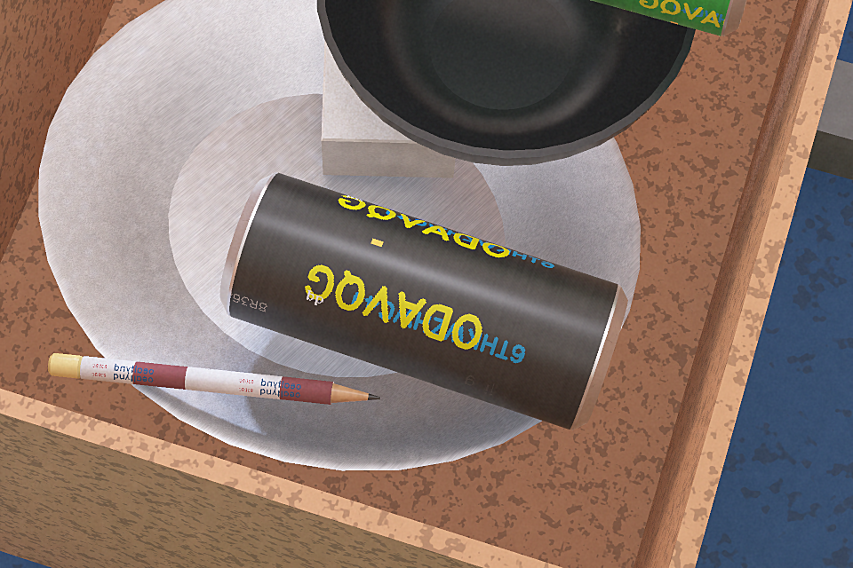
### Who's closer to the camera, the pen at pixel x=203, y=380 or point x=18, y=212?
the pen at pixel x=203, y=380

### Along the viewing direction, how far away is the can at pixel x=422, y=300? In mm, please.
664 mm

### Give the depth of point x=426, y=61 relative to the camera. In mm, please.
735 mm

### Estimate depth: point x=595, y=336. In mm, please.
661 mm

### What's the camera depth reading for point x=112, y=229? In mm, please.
726 mm

